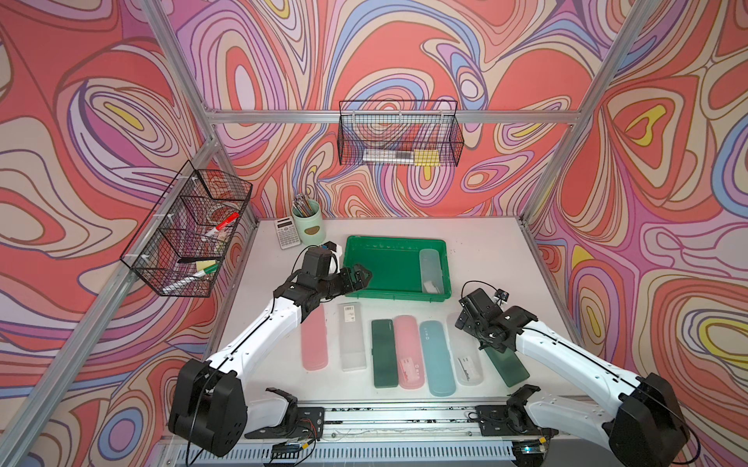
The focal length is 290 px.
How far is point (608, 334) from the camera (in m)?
0.830
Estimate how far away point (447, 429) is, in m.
0.743
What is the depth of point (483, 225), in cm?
123.6
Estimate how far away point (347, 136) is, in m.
0.993
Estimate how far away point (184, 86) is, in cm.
81.6
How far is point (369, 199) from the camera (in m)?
1.203
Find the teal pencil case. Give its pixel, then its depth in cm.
(439, 373), 82.2 cm
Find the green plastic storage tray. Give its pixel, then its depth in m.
(393, 262), 1.102 m
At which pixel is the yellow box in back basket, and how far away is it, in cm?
(432, 156), 92.9 cm
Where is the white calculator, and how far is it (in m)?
(287, 235), 1.155 m
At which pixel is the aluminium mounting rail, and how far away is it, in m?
(440, 421), 0.773 m
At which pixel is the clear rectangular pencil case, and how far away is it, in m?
(351, 325), 0.912 m
